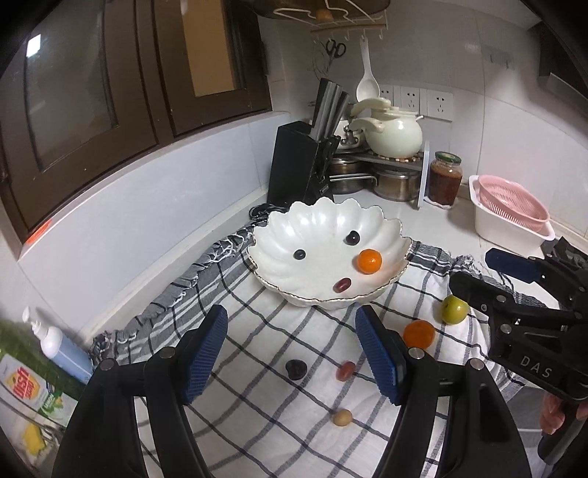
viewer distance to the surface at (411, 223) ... 501 millimeters
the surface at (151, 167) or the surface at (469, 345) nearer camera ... the surface at (469, 345)
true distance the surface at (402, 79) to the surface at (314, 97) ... 305 millimeters
